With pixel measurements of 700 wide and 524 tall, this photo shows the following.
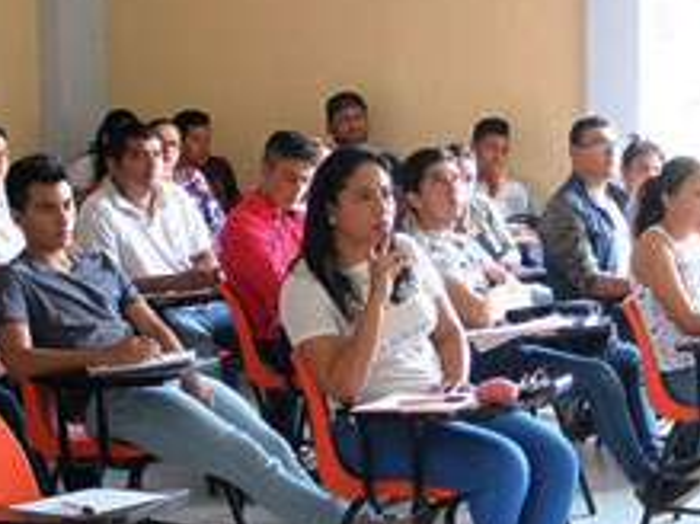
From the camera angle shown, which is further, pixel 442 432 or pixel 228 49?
pixel 228 49

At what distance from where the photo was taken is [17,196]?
4318 millimetres

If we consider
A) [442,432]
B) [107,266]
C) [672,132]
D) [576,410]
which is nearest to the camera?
[442,432]

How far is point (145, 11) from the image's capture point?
28.5ft

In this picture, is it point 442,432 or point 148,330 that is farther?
point 148,330

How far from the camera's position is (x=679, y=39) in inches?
295

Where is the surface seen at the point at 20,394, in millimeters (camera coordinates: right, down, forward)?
(-790, 322, 4383)

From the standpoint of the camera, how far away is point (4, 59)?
27.4 ft

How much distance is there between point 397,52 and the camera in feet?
26.4

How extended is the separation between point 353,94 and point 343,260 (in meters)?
4.06

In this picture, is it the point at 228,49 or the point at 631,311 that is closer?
the point at 631,311

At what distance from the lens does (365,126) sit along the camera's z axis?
800 cm

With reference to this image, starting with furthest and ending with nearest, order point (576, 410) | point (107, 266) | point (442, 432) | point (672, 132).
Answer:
point (672, 132), point (576, 410), point (107, 266), point (442, 432)

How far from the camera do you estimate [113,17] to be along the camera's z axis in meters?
8.75

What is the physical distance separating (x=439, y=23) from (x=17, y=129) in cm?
205

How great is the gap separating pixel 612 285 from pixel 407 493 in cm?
202

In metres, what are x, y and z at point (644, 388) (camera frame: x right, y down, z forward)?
(0.86, 0.37, 5.10)

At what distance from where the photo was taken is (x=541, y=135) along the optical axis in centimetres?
769

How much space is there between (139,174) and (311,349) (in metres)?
2.39

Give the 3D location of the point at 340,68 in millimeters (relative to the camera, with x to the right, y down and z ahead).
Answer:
(-40, -893, 8229)

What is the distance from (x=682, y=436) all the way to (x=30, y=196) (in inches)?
75.7

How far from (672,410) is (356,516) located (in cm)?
127

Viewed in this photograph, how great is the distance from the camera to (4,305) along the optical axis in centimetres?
418
